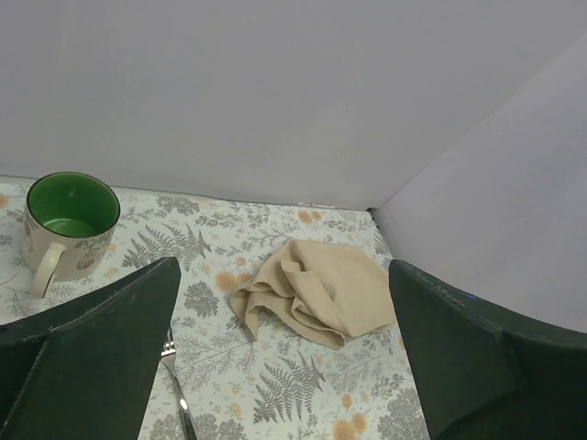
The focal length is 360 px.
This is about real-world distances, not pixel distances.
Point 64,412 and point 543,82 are 0.943 meters apart.
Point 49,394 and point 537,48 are 0.897 meters apart.
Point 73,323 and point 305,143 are 0.657 meters apart.
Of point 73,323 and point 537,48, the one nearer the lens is point 73,323.
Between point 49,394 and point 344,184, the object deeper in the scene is point 344,184.
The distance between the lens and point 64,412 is 0.074 meters.
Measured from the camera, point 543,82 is 0.739 meters away.
